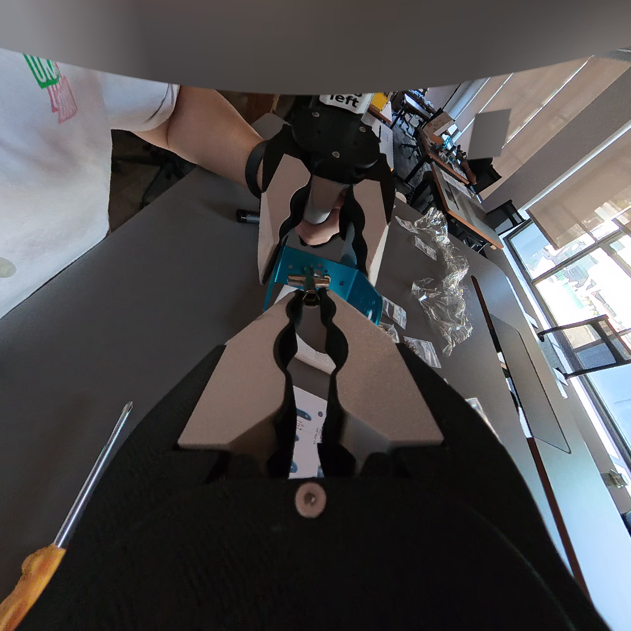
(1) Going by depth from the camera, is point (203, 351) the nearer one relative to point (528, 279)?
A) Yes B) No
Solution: A
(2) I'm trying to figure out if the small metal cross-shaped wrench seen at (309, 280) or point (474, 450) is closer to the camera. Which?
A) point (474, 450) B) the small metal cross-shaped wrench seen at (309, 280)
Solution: A
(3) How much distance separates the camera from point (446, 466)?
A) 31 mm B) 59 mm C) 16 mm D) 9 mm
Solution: B
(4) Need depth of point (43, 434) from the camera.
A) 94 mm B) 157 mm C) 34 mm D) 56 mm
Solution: B
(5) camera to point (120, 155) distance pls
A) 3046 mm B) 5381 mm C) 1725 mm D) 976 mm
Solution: C
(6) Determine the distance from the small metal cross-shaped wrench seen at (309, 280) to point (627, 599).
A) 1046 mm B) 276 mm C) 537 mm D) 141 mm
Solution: C
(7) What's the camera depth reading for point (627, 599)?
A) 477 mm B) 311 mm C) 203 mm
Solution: B
